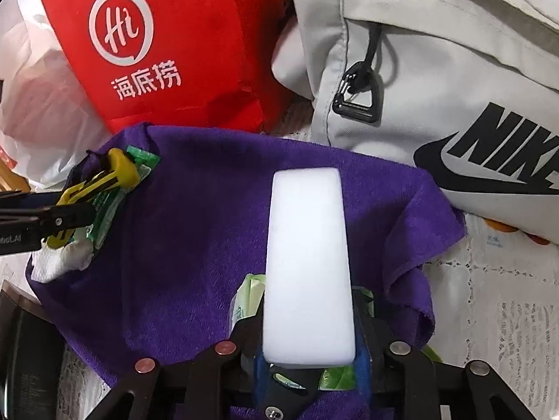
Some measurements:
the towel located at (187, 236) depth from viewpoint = 7.6 in
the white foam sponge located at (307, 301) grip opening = 1.1 in
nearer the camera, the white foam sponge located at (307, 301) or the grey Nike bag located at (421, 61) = the white foam sponge
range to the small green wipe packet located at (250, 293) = 5.5 in
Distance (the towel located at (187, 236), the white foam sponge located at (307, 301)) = 5.7 in
